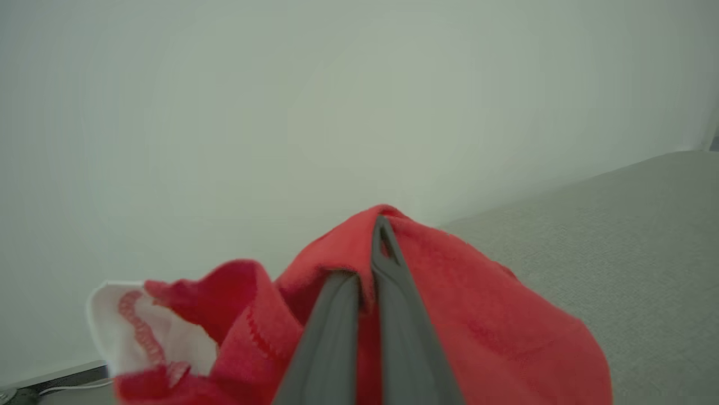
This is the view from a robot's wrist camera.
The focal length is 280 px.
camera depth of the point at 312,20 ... 15in
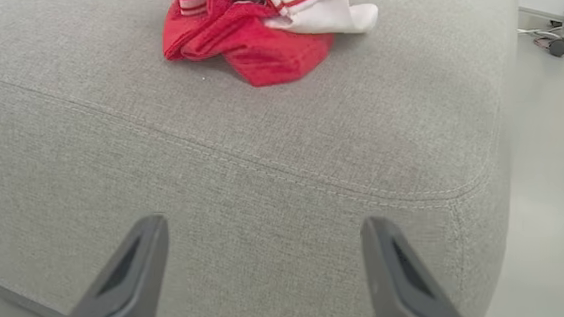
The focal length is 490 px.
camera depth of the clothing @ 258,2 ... 13in
